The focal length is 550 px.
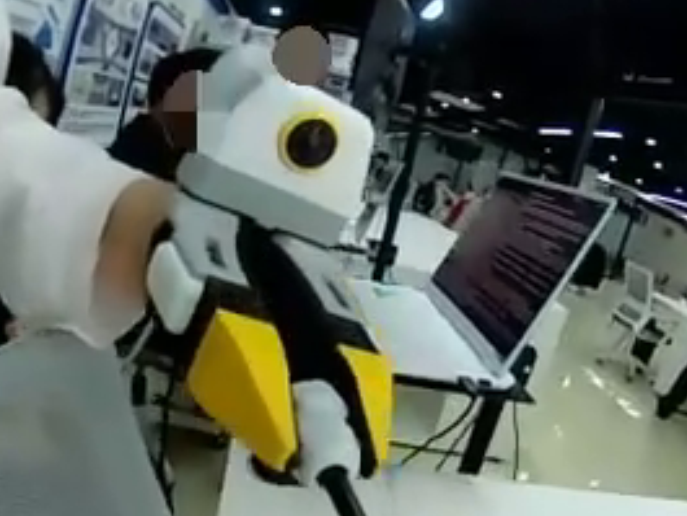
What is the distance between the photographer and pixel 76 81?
2454mm

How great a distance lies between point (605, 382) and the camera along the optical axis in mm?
3818

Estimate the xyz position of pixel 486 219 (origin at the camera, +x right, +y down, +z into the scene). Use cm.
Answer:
(22.2, -6.7, 85.2)

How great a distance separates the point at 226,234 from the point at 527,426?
284.8 cm

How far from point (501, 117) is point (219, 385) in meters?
4.962

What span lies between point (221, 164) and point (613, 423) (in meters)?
3.437

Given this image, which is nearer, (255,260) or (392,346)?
(255,260)

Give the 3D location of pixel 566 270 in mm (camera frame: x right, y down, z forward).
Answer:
(246, 7, 578)

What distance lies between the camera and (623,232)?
16.704 feet

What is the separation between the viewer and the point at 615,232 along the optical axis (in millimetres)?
5151

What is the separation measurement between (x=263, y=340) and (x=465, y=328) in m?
0.592

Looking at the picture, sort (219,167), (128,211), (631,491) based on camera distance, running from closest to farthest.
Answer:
(219,167)
(128,211)
(631,491)

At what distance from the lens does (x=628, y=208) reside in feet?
16.635

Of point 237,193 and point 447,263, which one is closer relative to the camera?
point 237,193

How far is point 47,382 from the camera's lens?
0.291 metres

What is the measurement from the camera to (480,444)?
77.8 cm

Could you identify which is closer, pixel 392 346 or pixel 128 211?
pixel 128 211

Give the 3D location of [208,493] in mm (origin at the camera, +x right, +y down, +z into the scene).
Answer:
(-434, 707, 1551)

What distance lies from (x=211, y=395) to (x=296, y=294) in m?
0.066

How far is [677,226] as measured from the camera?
494.6 cm

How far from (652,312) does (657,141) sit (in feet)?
6.586

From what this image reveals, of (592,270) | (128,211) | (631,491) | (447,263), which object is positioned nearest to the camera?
(128,211)

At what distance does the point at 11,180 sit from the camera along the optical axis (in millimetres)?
276
